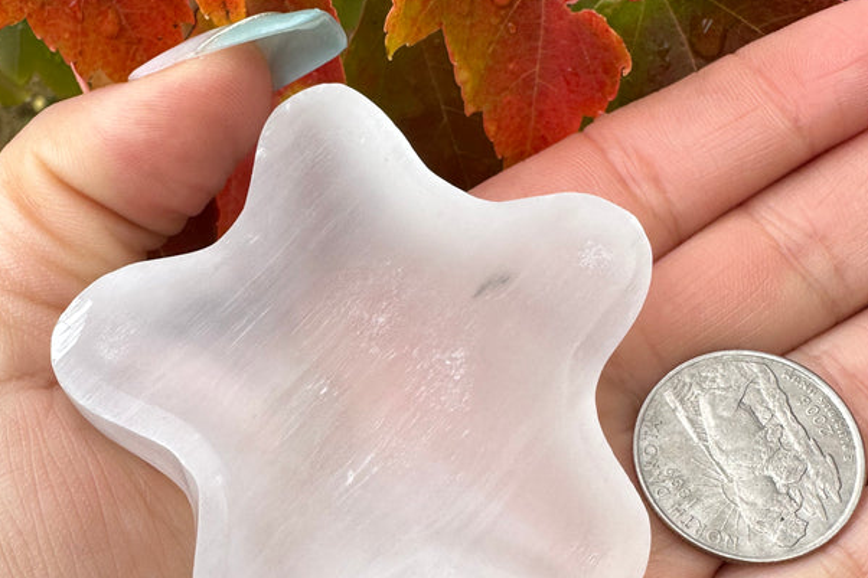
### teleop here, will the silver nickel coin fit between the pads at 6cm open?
yes

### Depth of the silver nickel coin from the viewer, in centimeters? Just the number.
17.6

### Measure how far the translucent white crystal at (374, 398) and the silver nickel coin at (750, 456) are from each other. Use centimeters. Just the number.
4.1

